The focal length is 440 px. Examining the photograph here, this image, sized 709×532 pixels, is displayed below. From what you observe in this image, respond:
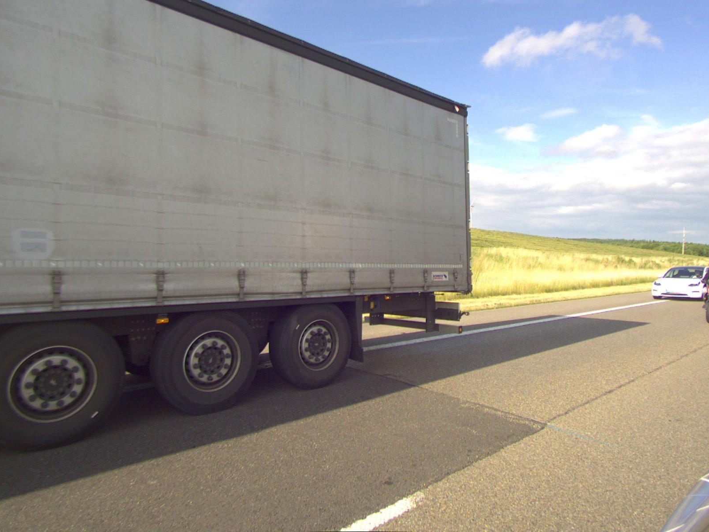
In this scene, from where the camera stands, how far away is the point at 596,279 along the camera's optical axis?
2819 cm

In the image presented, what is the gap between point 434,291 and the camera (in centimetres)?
719

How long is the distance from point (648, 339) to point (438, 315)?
14.6 ft

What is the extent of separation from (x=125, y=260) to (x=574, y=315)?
39.0 ft

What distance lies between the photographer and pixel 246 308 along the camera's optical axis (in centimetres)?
497

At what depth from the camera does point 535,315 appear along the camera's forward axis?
40.8 feet

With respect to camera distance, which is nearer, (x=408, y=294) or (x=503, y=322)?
(x=408, y=294)

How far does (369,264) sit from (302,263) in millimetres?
1029

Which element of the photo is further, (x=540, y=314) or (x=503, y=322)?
(x=540, y=314)

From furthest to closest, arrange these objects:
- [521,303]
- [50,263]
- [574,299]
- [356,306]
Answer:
1. [574,299]
2. [521,303]
3. [356,306]
4. [50,263]

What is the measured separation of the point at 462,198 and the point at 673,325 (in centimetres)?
720

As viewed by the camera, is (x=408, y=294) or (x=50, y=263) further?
(x=408, y=294)

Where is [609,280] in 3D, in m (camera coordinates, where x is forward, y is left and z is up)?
(29.16, -17.05, -0.92)

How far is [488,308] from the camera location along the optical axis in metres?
14.8

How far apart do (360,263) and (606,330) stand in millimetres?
7089

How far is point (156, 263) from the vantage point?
401 cm

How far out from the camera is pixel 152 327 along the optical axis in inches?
168

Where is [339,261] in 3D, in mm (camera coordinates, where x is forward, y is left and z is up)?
(5346, 177, 49)

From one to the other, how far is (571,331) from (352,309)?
6067 mm

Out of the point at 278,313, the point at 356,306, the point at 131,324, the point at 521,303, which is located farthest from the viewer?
the point at 521,303

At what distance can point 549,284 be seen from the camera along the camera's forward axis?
943 inches

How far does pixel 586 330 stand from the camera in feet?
31.6

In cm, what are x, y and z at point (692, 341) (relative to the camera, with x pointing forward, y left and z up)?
(826, -643, -137)
